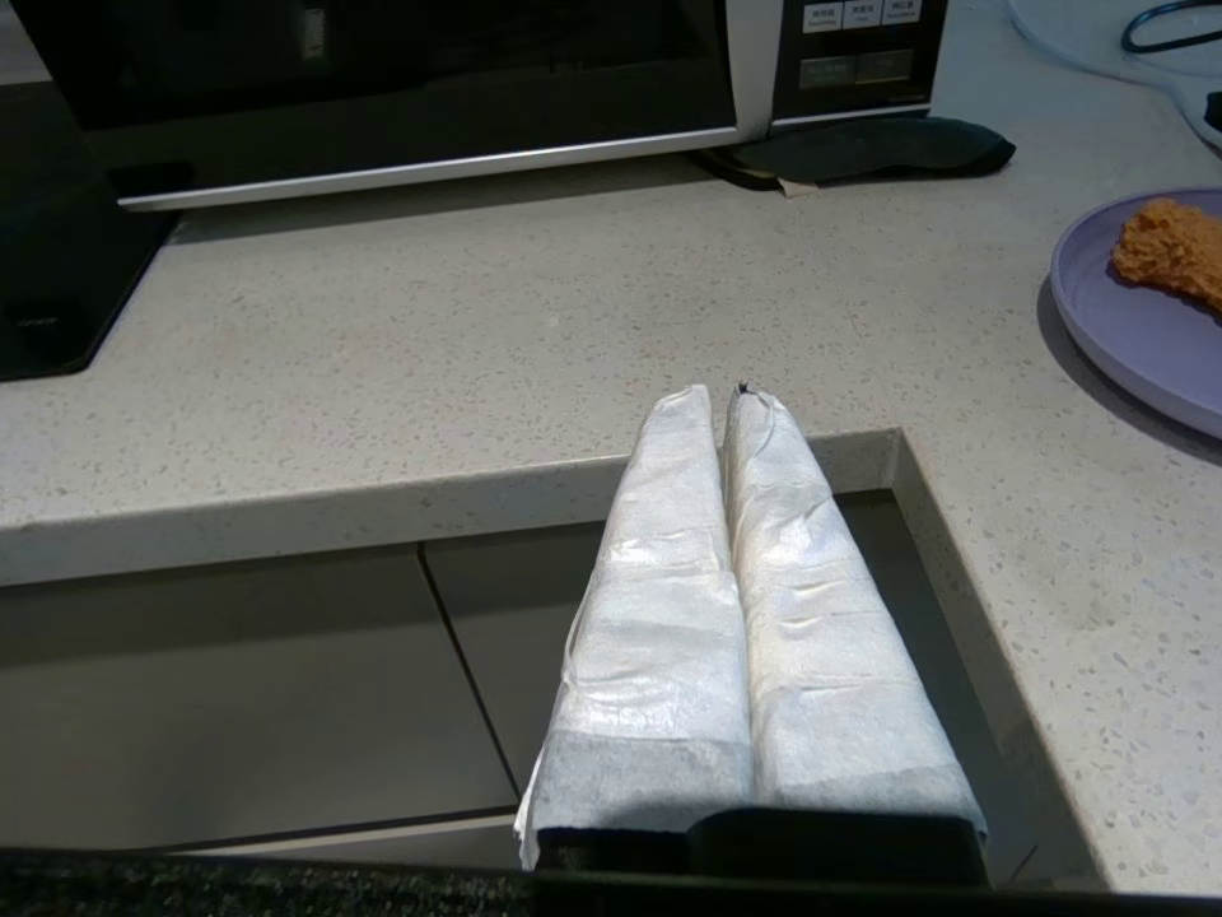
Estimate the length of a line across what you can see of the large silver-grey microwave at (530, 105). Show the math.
True size ≈ 48.4 cm
Edges: (66, 105), (928, 105)
Size in pixels = 928 - 66 = 862 px
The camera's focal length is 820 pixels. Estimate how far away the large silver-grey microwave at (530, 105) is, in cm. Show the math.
Distance = focal length * true size / size in pixels = 820 * 48.4 / 862 = 46.0 cm
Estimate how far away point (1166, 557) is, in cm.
29.7
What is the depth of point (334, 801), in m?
0.531
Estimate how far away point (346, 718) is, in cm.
47.1
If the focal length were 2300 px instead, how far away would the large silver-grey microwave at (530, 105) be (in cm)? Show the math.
Distance = focal length * true size / size in pixels = 2300 * 48.4 / 862 = 129.1 cm
